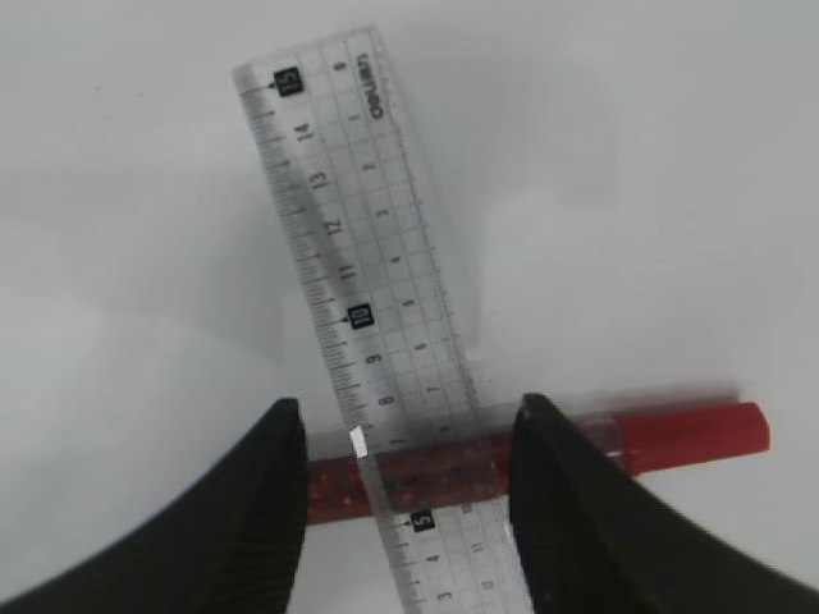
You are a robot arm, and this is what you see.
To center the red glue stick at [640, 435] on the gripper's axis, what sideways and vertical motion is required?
Right 5.4 cm, then down 1.9 cm
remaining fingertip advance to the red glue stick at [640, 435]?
1.7 cm
